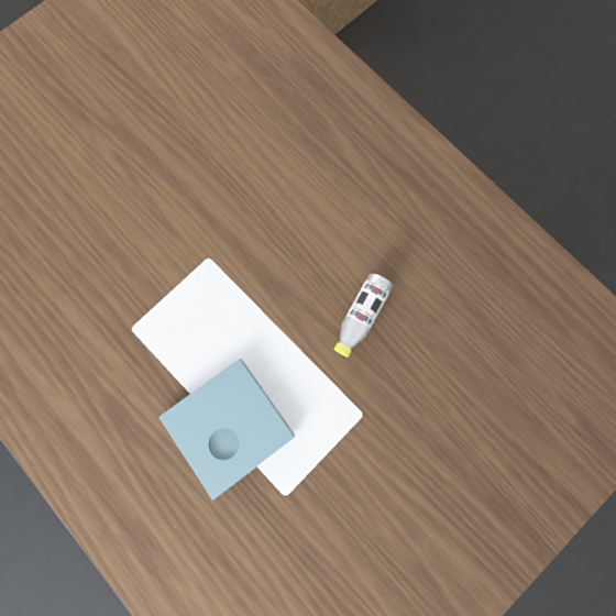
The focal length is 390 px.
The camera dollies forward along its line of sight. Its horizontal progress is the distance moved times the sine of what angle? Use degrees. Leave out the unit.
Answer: 10
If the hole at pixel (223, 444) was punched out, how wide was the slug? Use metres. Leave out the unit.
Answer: 0.055
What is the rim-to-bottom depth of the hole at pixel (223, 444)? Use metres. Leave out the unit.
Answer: 0.006
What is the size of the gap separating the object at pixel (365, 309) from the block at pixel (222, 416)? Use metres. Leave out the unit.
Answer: 0.153
